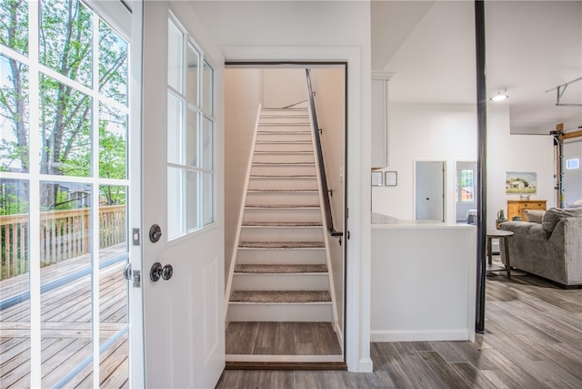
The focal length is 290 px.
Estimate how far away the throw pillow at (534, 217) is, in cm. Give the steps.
Edges: (523, 212), (545, 212)
Real size ≈ 34.1 cm
Size in pixels = 545 - 523 = 22 px
Depth = focal length × real size / size in pixels = 290 × 34.1 / 22 = 449.5 cm
